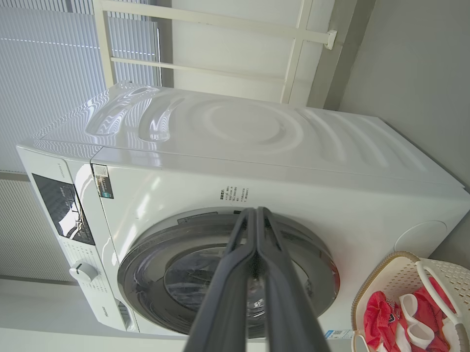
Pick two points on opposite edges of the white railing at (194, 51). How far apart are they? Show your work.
True span ≈ 91.8 cm
Edges: (101, 51), (300, 51)
Span in pixels = 300 − 101 = 199 px
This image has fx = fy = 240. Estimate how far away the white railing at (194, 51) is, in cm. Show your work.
Distance from the camera = focal length × true span / span in pixels = 240 × 91.8 / 199 = 110.7 cm
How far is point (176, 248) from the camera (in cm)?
46.6
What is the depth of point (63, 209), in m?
0.468
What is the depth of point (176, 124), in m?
0.556
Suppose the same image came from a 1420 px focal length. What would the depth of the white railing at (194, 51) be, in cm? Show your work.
Distance from the camera = focal length × true span / span in pixels = 1420 × 91.8 / 199 = 655.1 cm
